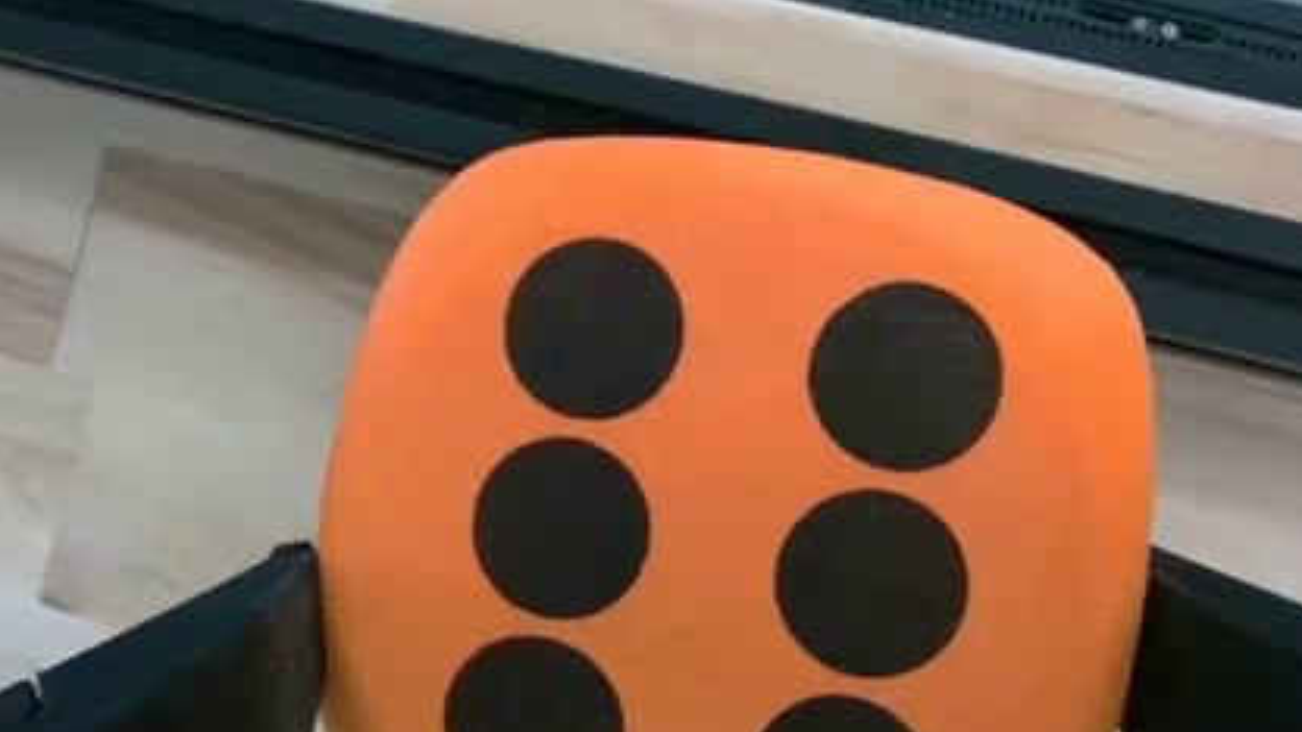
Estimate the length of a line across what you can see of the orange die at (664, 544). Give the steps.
Real size ≈ 7.8 cm
Edge pixels: (327, 486), (1135, 626)
Apparent size = sqrt((1135 - 327)^2 + (626 - 486)^2) = 820 px
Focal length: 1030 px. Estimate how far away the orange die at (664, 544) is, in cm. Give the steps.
Depth = focal length * real size / apparent size = 1030 * 7.8 / 820 = 9.8 cm
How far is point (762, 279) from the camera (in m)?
0.10
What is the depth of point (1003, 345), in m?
0.09
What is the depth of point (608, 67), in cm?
15.5
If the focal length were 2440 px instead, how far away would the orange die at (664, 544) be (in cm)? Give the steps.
Depth = focal length * real size / apparent size = 2440 * 7.8 / 820 = 23.2 cm
